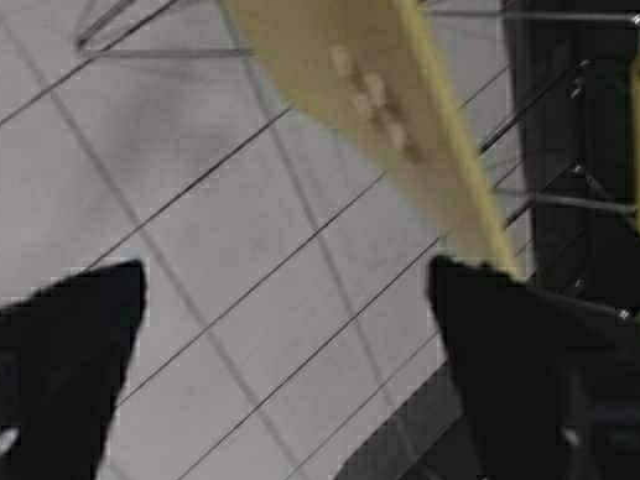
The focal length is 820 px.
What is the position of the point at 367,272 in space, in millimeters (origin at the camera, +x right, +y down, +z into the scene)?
(92, 65, 1632)

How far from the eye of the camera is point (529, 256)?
2031mm

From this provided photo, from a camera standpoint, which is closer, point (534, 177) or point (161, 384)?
point (161, 384)

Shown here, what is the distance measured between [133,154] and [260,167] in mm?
239

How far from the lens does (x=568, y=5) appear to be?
1.648m

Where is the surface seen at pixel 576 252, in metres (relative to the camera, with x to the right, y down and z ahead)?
(0.673, 0.034, 2.179)

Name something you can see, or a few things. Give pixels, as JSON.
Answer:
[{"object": "chair backrest", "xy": [336, 42]}]

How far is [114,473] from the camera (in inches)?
55.13

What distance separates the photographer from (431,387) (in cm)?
197.1

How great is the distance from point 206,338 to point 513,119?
2.645 ft

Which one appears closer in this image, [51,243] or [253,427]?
[51,243]

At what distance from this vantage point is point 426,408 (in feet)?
6.548

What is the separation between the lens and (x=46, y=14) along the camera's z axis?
3.305 feet

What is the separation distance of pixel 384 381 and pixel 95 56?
40.92 inches

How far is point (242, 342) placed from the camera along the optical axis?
4.843 ft

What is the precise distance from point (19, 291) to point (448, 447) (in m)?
1.217

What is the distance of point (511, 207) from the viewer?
1.867 meters
